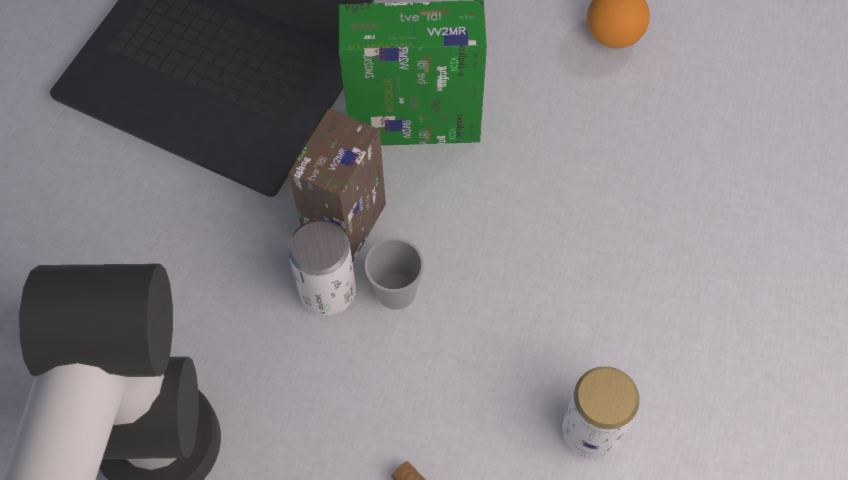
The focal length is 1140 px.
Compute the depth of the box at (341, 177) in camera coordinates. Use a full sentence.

In camera coordinates, the box at (341, 177) has a depth of 119 centimeters.

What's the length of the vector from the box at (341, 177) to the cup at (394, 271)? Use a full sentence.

The distance from the box at (341, 177) to the cup at (394, 271) is 18 centimeters.

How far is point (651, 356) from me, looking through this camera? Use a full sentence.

Judging by eye, point (651, 356) is 129 centimeters from the camera.

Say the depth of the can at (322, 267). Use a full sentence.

The distance from the camera to the can at (322, 267) is 120 centimeters.

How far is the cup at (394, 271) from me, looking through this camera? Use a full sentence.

The cup at (394, 271) appears at a camera distance of 132 centimeters.

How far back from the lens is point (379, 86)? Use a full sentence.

From the lens, point (379, 86) is about 129 centimeters away.

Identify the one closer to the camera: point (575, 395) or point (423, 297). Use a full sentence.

Checking point (575, 395) against point (423, 297), the one with less depth is point (575, 395).

